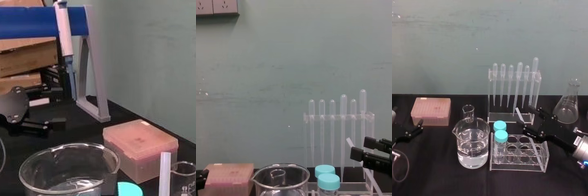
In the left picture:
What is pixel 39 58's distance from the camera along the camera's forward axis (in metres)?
1.970

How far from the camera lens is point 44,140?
63.9 cm

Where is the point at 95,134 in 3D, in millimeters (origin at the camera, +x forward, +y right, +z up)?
(648, -4, -78)

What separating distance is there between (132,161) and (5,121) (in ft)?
0.627

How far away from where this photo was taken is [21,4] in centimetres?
181.4

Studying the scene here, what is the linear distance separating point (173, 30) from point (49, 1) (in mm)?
1421

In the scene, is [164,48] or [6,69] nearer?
[164,48]

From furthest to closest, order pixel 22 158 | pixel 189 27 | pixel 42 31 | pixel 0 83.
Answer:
pixel 0 83, pixel 189 27, pixel 42 31, pixel 22 158

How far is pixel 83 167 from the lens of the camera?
1.116ft

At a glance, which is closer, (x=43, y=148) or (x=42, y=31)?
(x=43, y=148)

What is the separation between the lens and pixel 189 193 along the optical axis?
396 mm

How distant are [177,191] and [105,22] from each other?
1116 mm

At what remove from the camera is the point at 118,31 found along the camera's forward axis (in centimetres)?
130.4

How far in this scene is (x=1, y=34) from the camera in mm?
630

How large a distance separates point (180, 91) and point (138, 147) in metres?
0.576

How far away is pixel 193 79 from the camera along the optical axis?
92.0 cm

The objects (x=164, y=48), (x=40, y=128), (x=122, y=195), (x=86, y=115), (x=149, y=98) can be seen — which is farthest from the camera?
(x=149, y=98)

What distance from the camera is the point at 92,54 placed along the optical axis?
2.335ft

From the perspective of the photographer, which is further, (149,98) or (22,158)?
(149,98)

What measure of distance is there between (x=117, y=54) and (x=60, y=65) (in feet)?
0.860

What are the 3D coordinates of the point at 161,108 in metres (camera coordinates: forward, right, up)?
(1.114, 0.241, -0.040)

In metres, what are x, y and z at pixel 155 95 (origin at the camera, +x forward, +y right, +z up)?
(1.131, 0.225, 0.009)

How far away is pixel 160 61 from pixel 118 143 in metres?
0.638
